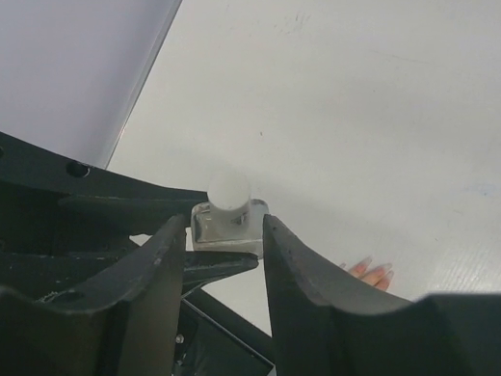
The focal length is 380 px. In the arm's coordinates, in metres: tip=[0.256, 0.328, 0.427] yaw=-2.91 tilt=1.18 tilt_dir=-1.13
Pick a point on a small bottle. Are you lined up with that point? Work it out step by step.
Small bottle: at (226, 224)
Spot straight below the gripper: (368, 258)
Error right in the picture: about 0.001 m
Error up in the picture: about 0.000 m
Picture right, in the arm's axes = (cos(yaw), sin(yaw)) = (cos(-2.91), sin(-2.91)) = (-0.973, -0.230)
Picture up, in the arm's axes = (-sin(yaw), cos(yaw)) = (0.230, -0.973)
Move = error right * picture right + error up * picture up = 0.001 * (-0.973, -0.230) + 0.000 * (0.230, -0.973) = (-0.001, 0.000) m
Goal = tip + move = (0.256, 0.328) + (-0.001, 0.000) = (0.255, 0.328) m
Length of the move = sqrt((-0.001)^2 + 0.000^2) = 0.001 m
Lined up (within 0.02 m)? 0.001 < 0.02, so yes
